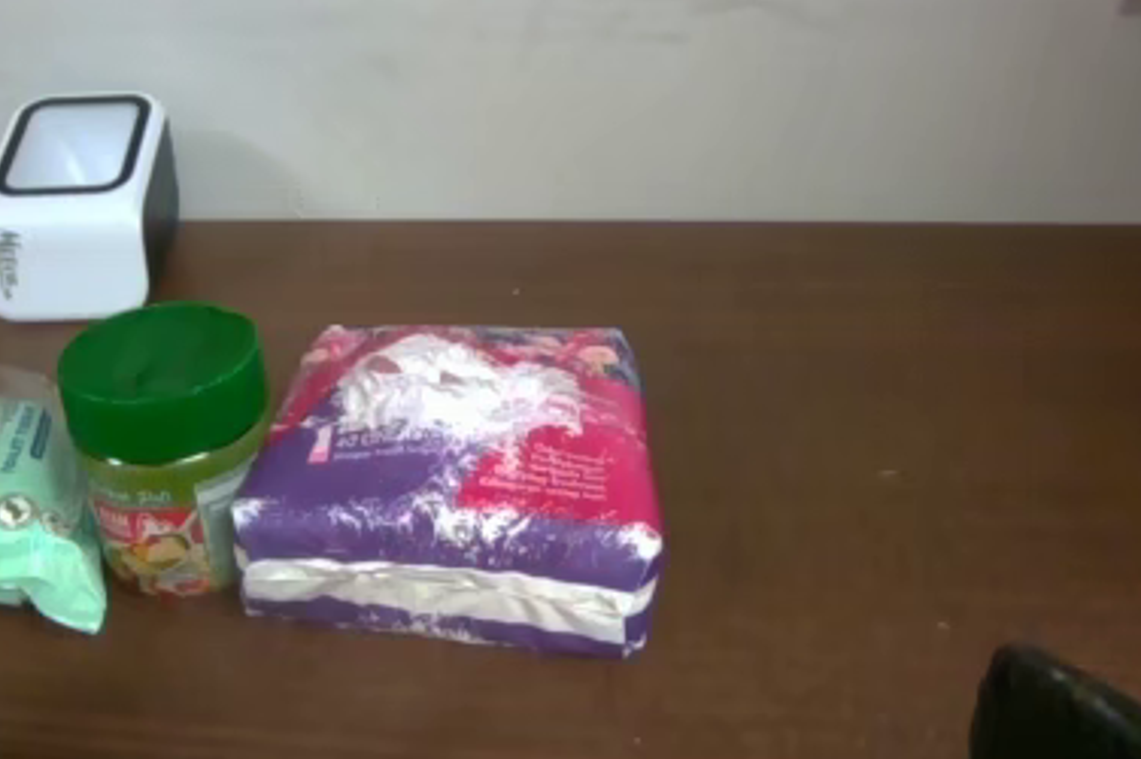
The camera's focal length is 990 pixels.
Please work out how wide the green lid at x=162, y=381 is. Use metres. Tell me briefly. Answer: Measured across, the green lid at x=162, y=381 comes to 0.061 m.
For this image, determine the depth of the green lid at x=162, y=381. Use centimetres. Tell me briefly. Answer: The green lid at x=162, y=381 sits 30.9 cm from the camera.
